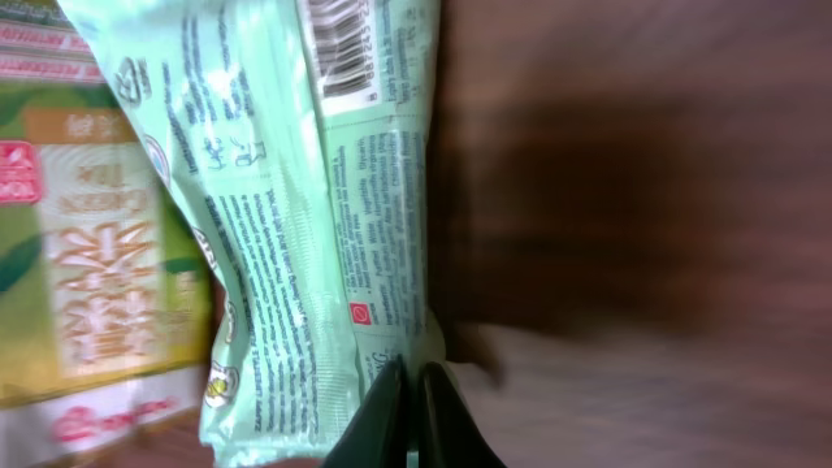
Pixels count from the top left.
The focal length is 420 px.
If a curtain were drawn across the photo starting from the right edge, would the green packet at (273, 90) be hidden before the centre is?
No

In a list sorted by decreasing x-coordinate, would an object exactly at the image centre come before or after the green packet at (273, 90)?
Before

